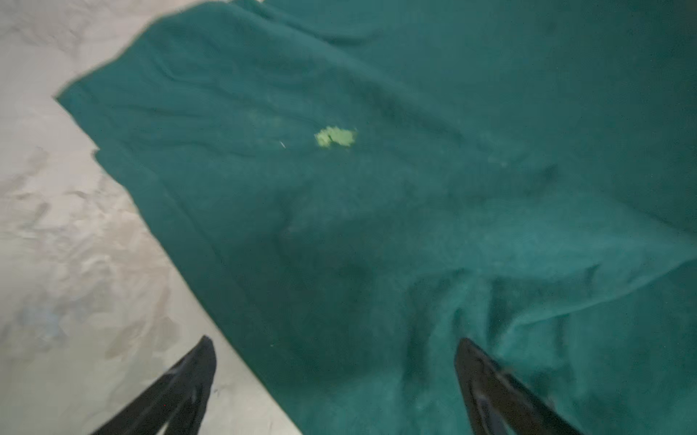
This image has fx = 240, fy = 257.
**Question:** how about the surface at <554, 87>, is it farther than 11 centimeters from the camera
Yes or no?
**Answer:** yes

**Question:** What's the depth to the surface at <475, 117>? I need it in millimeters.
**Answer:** 171 millimeters

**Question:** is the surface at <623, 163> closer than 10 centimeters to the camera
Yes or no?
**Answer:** no

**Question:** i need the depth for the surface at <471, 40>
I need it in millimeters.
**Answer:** 198 millimeters

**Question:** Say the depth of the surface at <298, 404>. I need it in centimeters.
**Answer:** 13.9 centimeters

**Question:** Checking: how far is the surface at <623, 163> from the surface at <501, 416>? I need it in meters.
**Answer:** 0.181 meters

